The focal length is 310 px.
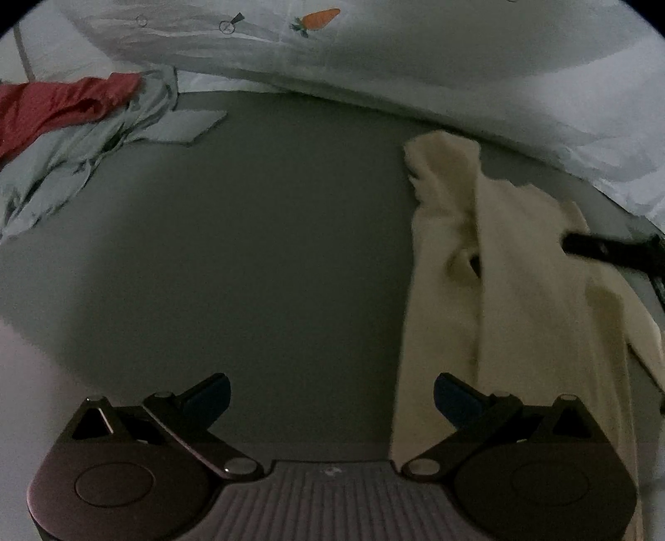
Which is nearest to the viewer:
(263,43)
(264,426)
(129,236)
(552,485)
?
(552,485)

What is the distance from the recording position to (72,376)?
0.163 meters

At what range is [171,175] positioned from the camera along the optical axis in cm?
28.5

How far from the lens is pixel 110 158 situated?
1.012 ft

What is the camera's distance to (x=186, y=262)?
0.229m

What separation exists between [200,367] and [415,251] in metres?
0.189

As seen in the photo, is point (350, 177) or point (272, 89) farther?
point (272, 89)

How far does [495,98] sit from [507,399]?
43.0 centimetres

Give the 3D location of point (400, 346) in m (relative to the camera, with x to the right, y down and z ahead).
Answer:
(0.050, 0.034, 0.213)

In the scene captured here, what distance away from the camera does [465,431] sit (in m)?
0.073

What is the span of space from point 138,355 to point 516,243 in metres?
0.340

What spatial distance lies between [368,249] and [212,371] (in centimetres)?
15.6

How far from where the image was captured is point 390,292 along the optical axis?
0.235m

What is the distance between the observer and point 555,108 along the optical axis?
299mm

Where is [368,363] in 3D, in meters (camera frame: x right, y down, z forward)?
(0.026, 0.044, 0.202)

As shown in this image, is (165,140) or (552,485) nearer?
(552,485)

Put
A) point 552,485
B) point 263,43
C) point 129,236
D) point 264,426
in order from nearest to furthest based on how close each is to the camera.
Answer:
point 552,485, point 264,426, point 129,236, point 263,43

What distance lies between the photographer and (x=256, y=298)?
0.218m

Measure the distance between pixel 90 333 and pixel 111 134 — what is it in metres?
0.302

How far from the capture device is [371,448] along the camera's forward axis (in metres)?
0.173

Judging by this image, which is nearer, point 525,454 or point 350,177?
point 525,454

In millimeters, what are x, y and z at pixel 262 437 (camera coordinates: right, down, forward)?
(-39, 83, 168)

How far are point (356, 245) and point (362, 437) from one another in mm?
152
